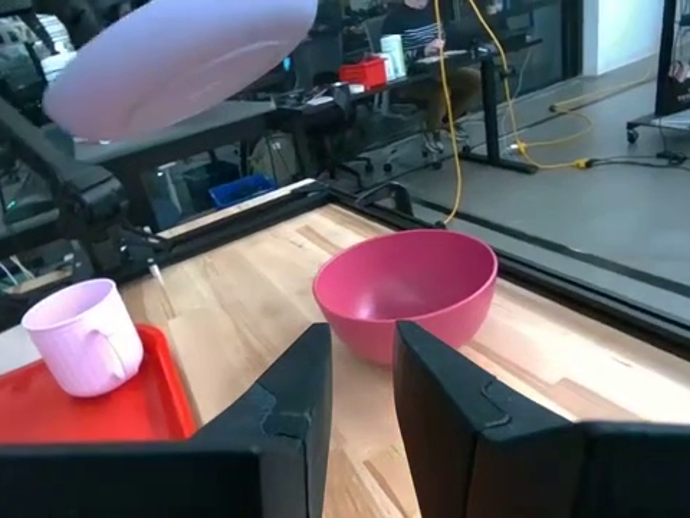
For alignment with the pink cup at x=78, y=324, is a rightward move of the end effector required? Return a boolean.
False
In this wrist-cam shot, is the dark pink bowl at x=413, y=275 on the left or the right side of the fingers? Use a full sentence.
The side of the gripper that the dark pink bowl at x=413, y=275 is on is the right.
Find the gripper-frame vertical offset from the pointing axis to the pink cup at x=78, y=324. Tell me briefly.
The gripper should go 13.8 centimeters down.
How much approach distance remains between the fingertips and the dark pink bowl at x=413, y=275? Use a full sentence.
Moving straight along its axis, the tool tip reaches the level of the dark pink bowl at x=413, y=275 after 31.4 centimeters.
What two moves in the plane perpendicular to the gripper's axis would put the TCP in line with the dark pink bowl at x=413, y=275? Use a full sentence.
It's 8.1 centimeters right and 11.3 centimeters down in the gripper's frame.
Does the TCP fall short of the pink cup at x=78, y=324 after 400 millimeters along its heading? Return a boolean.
False
